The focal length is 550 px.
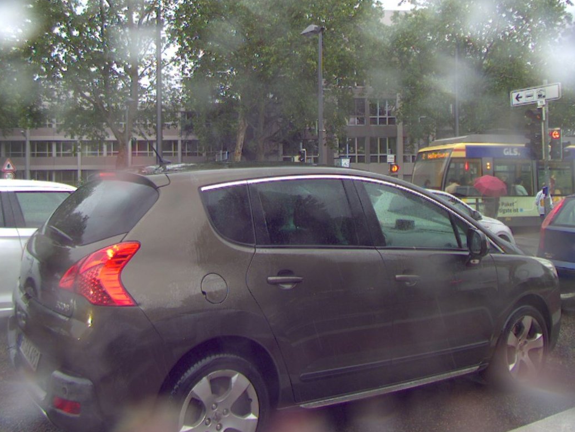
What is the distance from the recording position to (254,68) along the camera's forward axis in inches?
1269

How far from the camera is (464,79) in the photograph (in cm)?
4653

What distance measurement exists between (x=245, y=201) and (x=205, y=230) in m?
0.25

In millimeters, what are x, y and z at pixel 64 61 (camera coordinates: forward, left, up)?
(35229, 15187, 10055)

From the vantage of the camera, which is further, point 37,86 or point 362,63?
point 362,63

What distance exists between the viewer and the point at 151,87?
122ft

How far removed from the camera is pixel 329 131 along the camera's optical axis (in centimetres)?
5085

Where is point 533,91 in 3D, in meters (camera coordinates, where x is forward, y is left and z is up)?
(16.87, -7.14, 3.53)

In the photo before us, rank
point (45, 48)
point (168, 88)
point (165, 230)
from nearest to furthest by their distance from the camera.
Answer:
point (165, 230) → point (45, 48) → point (168, 88)

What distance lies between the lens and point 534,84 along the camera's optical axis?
1684cm

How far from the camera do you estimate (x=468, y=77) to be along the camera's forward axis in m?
46.6

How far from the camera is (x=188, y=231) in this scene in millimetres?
2783

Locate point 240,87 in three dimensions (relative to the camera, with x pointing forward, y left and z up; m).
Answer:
(33.94, 2.99, 7.74)

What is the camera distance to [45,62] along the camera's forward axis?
31935 millimetres

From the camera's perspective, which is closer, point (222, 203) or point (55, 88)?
point (222, 203)

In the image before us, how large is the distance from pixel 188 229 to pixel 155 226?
0.59ft

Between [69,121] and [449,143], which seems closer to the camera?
[449,143]

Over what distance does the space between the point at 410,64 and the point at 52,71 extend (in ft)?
91.2

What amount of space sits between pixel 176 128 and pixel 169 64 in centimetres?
1526

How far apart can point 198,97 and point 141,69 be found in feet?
17.9

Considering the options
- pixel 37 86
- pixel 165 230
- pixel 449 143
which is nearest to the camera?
pixel 165 230

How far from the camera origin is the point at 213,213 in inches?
109

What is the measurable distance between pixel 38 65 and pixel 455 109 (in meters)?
33.2
